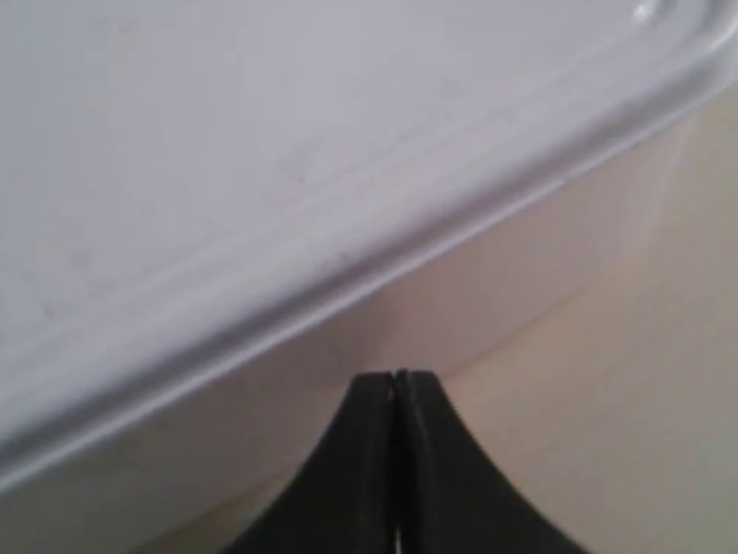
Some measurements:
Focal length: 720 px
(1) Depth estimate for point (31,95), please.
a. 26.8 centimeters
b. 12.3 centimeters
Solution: b
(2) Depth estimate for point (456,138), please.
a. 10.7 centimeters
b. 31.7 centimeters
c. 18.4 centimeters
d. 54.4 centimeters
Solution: a
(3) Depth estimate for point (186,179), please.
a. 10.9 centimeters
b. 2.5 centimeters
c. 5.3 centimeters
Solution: a
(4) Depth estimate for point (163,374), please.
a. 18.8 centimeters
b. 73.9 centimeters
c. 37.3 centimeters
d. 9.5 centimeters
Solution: d
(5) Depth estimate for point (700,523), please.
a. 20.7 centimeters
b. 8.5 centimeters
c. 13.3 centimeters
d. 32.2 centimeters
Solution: c
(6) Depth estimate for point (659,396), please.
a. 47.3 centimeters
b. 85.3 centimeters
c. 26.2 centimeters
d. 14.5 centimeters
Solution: d
